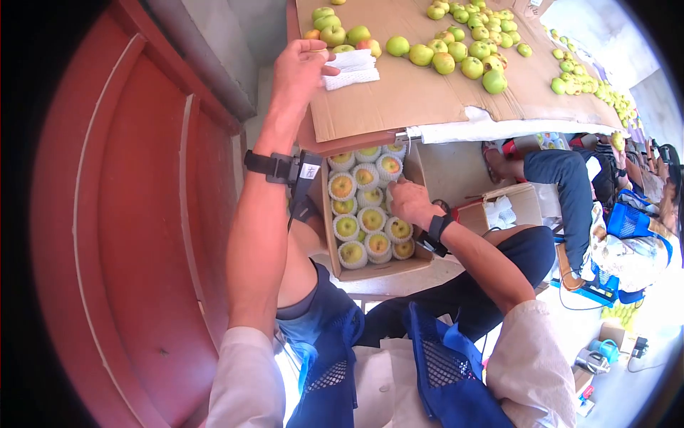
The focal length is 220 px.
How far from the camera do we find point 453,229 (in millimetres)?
379

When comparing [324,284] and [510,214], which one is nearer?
[324,284]

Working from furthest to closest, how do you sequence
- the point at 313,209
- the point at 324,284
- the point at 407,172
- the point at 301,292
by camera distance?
the point at 313,209 → the point at 407,172 → the point at 324,284 → the point at 301,292

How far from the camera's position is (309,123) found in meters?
0.41

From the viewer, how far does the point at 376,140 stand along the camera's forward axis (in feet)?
1.42

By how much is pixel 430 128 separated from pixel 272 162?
13.01 inches

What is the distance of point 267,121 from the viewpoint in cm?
21.4

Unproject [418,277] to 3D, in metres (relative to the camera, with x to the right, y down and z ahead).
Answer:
(0.218, 0.218, 0.813)

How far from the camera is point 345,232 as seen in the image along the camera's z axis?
0.64 m

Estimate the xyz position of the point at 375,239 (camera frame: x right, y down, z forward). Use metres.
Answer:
(0.037, 0.055, 0.657)

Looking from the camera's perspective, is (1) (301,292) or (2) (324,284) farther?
(2) (324,284)

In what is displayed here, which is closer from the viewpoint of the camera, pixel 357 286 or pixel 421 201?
pixel 421 201

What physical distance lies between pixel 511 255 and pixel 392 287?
51.7 cm

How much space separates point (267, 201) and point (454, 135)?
39.5 centimetres

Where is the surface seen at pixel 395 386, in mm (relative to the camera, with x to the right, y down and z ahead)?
(46, 230, 238)

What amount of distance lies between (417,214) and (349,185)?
0.26 m

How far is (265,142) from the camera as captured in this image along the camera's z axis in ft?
0.71

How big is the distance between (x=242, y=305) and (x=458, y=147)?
3.020 ft

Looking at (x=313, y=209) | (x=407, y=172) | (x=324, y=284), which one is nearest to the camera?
(x=324, y=284)

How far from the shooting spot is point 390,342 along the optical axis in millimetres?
377

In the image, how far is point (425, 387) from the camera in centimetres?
20.8

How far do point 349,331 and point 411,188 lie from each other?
33.0 cm

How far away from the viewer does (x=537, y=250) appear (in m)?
0.33
